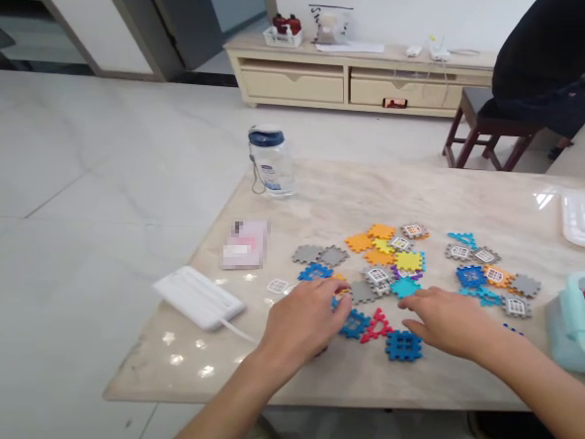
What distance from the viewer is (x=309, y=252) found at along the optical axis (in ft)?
2.094

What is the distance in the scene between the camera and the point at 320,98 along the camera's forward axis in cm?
184.9

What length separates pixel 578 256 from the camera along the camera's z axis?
1.723 ft

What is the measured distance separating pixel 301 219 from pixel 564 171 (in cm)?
111.3

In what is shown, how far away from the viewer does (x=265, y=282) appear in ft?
1.994

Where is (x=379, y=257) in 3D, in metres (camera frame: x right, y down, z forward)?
(0.169, 0.100, 0.599)

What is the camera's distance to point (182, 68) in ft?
7.988

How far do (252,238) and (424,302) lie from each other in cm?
41.0

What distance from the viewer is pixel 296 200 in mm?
766

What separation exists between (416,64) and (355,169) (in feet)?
3.939

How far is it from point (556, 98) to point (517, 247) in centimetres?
80.9

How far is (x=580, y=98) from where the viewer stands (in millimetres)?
832

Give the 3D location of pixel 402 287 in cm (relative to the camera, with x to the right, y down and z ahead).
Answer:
(19.8, 16.6, 54.4)

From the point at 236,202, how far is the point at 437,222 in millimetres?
467

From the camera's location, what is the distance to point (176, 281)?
600 millimetres

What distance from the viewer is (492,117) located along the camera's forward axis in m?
1.160

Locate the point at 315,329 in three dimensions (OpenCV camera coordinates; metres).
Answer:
(0.028, 0.169, 0.375)
